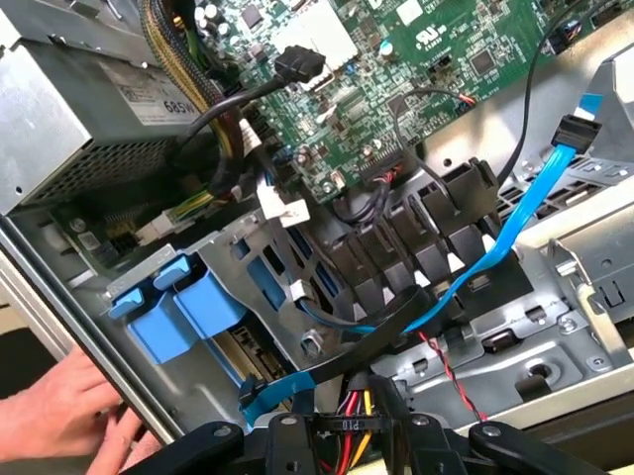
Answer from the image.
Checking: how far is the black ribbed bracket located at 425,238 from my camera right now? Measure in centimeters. about 21.6 centimeters
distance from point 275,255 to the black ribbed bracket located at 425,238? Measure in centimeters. about 9.0 centimeters
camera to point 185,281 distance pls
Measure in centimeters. about 18.4 centimeters
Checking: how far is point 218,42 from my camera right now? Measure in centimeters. about 27.6 centimeters
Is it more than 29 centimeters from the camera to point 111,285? no
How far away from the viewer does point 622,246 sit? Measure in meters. about 0.194 meters
